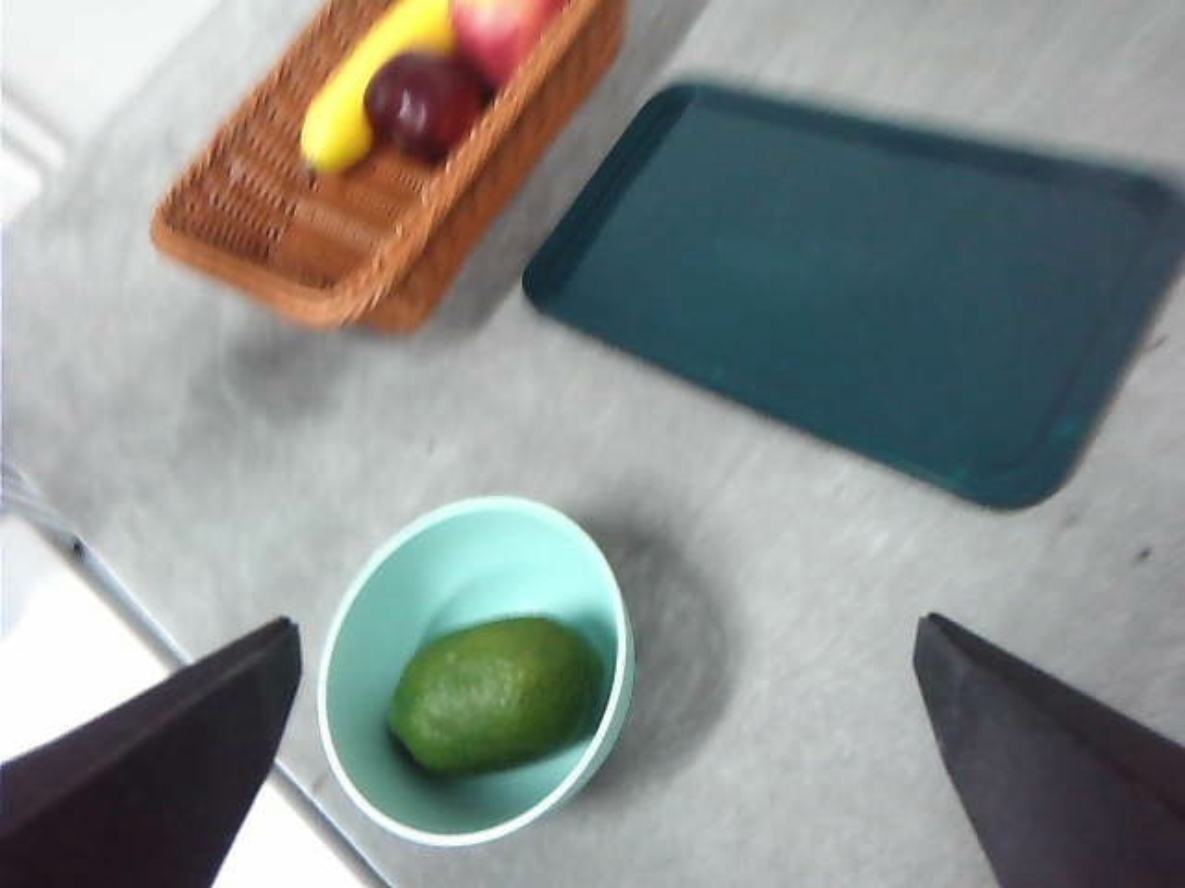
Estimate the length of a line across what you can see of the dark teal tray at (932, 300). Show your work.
Real span ≈ 26.5 cm
Edges: (612, 150), (1123, 364)
Apparent span = √((1123 − 612)² + (364 − 150)²) = 554 px
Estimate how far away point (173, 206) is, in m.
0.478
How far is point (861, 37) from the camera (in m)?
0.432
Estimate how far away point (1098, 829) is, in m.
0.083
